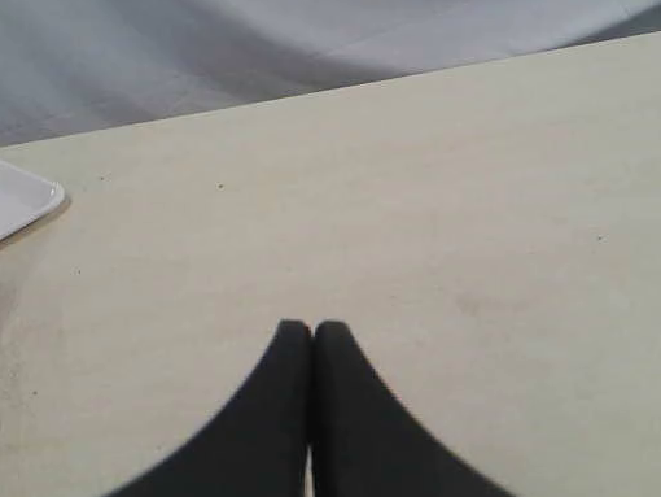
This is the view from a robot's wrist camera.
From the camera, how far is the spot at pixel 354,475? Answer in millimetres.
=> 70 mm
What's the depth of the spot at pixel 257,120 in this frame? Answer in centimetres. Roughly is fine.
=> 66 cm
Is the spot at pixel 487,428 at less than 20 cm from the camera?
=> No
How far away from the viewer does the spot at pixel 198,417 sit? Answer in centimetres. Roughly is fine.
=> 35 cm
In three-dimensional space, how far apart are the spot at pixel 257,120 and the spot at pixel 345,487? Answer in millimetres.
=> 622 mm
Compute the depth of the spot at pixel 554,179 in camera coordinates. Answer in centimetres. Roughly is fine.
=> 50 cm
